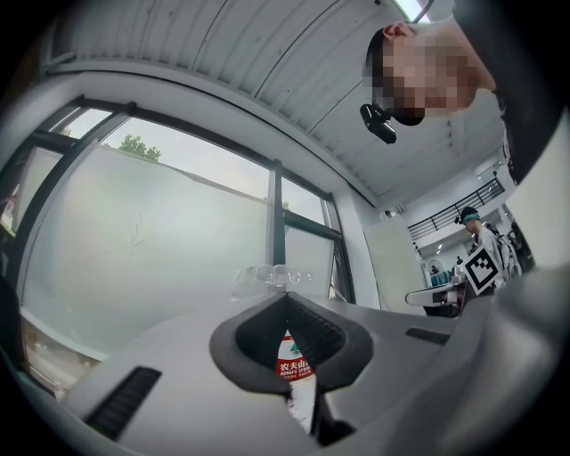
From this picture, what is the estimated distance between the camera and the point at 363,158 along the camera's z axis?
1.634 meters

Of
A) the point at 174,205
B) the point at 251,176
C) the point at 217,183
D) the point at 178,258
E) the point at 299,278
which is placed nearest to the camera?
the point at 299,278

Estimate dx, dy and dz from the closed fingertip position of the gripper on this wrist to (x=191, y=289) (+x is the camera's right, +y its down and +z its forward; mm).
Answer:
(-496, 265, 465)

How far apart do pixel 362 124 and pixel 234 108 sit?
4.554 feet

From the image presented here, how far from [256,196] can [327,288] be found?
1139 mm

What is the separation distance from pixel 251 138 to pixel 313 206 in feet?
3.438

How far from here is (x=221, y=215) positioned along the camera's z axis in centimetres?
84.5

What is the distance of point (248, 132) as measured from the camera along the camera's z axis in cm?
109.3

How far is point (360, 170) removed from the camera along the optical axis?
1.835 meters

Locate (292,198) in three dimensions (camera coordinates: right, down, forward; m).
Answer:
(0.066, -0.321, 1.447)

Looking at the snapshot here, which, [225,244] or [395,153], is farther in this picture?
[395,153]

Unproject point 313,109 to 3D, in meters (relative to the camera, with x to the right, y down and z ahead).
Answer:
(0.279, -1.252, 1.134)

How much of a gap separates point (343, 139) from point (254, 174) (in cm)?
118.6

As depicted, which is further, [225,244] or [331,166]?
[331,166]

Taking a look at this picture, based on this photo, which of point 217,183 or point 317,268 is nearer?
point 217,183

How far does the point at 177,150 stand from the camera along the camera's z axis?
0.818m

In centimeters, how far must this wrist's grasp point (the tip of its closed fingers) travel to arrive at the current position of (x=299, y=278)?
18.9

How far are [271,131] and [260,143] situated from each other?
0.169m

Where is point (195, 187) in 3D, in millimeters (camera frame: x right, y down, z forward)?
(-623, -274, 798)

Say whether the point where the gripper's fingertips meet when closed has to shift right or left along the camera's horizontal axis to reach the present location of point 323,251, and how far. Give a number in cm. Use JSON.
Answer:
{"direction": "right", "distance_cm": 38.8}

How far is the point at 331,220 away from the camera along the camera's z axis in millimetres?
1690

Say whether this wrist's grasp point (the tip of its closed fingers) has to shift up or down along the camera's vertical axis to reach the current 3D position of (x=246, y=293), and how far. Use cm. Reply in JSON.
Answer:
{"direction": "down", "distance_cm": 8.7}

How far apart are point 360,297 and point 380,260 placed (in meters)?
0.409

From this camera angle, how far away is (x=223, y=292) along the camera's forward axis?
2.174ft

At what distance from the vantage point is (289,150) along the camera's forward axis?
1.301 metres

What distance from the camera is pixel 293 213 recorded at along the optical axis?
116.8cm

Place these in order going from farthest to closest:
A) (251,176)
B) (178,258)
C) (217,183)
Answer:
(251,176), (217,183), (178,258)
